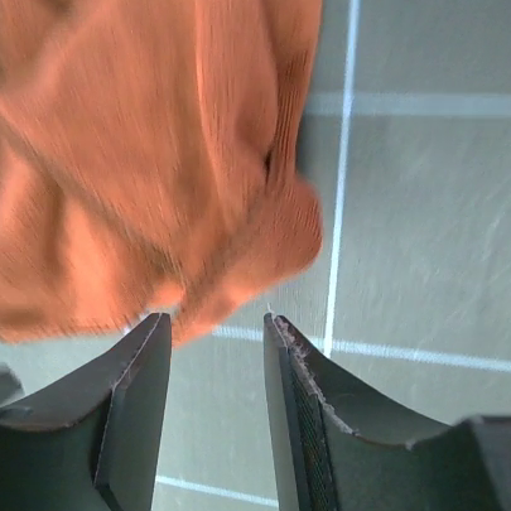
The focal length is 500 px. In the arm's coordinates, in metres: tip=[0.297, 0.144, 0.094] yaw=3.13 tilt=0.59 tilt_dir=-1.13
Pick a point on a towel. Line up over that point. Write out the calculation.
Towel: pixel (119, 100)
Where the gripper would land: (230, 304)
Error right in the picture ≈ -0.040 m
Error up in the picture ≈ 0.064 m
Picture right, in the arm's axes = (cos(yaw), sin(yaw)) = (cos(3.13), sin(3.13)) = (-1.000, 0.012)
Picture up, in the arm's axes = (-sin(yaw), cos(yaw)) = (-0.012, -1.000)
Move = error right × picture right + error up × picture up = -0.040 × (-1.000, 0.012) + 0.064 × (-0.012, -1.000) = (0.039, -0.064) m
Goal = tip + move = (0.297, 0.144) + (0.039, -0.064) = (0.336, 0.080) m
Distance to move = √(0.039² + (-0.064)²) = 0.075 m
Lined up before moving (within 0.02 m)? 0.075 ≥ 0.02, so no
